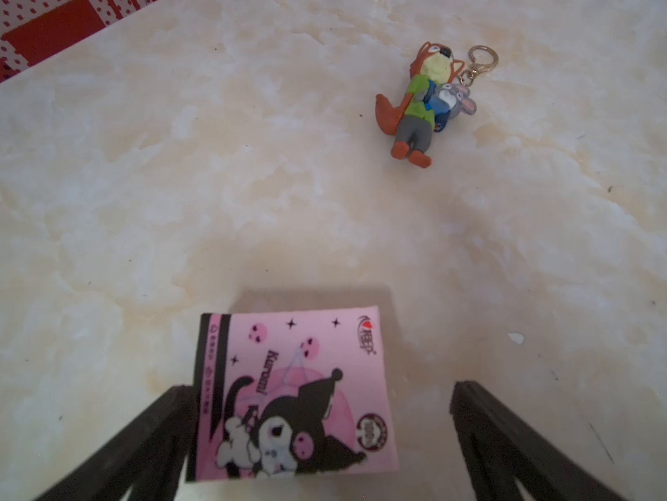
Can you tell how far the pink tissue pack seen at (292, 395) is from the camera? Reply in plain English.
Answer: The z-distance from the camera to the pink tissue pack seen at (292, 395) is 102 mm.
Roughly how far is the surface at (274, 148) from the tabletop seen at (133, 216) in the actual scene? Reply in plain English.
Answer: distance from the surface at (274, 148) to the tabletop seen at (133, 216) is roughly 88 mm
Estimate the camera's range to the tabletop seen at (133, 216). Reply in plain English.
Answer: In this image, the depth of the tabletop seen at (133, 216) is roughly 151 mm.
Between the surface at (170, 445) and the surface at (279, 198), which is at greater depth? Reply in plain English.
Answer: In terms of distance to the camera, between the surface at (170, 445) and the surface at (279, 198) the larger belongs to the surface at (279, 198).
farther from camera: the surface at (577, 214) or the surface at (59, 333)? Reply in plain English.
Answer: Of the surface at (577, 214) and the surface at (59, 333), the one with the larger depth is the surface at (577, 214).
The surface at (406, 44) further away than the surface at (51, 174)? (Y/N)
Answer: Y
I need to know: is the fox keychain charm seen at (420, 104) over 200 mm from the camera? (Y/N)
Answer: N
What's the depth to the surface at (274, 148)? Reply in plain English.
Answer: By my estimate, the surface at (274, 148) is 170 mm from the camera.
